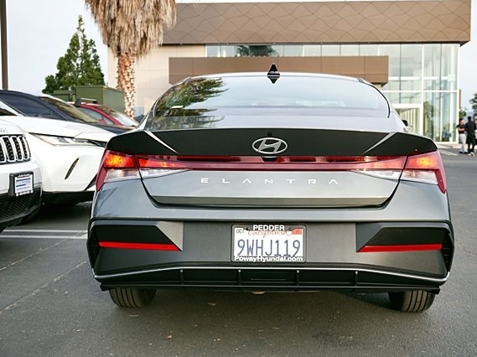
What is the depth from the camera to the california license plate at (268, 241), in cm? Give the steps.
Edge pixels: (232, 242), (304, 244)
Actual span across the line of sight: about 30.3 cm
Span in the image = sqrt((304 - 232)^2 + (244 - 242)^2) = 72 px
Focal length: about 600 px
Distance = focal length * actual span / span in the image = 600 * 30.3 / 72 = 252.5 cm
